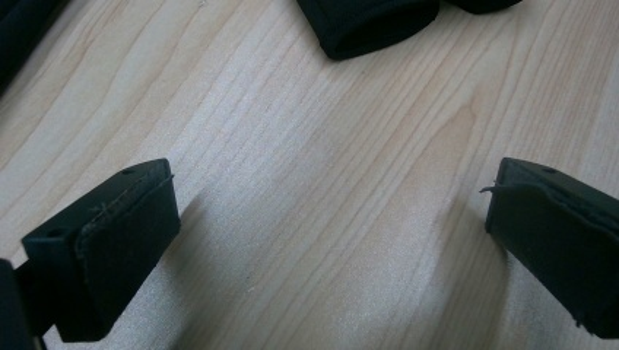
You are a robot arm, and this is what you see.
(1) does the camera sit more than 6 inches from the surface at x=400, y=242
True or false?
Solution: False.
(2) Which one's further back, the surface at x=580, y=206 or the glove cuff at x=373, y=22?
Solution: The glove cuff at x=373, y=22.
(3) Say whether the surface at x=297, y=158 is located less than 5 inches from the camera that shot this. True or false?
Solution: True.
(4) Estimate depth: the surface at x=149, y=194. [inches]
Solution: 2.8 inches.
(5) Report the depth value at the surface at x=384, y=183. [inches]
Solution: 4.0 inches.
